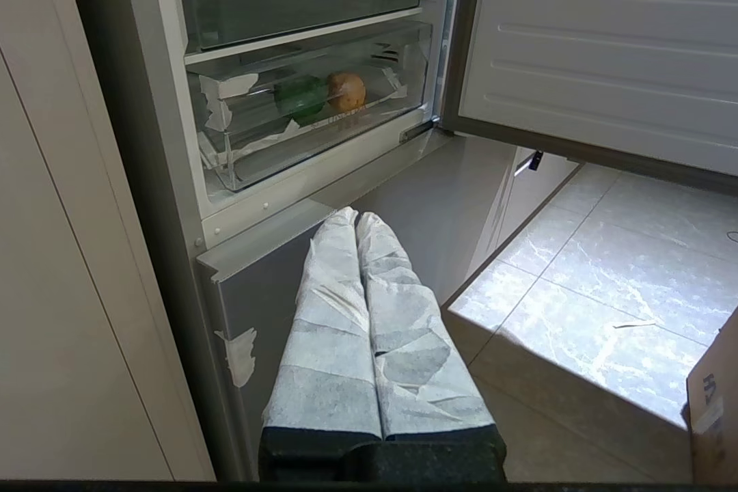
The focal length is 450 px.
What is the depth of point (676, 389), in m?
1.294
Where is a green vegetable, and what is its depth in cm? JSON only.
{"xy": [302, 93], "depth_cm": 61.9}
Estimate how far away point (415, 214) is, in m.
0.832
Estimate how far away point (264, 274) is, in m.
0.566
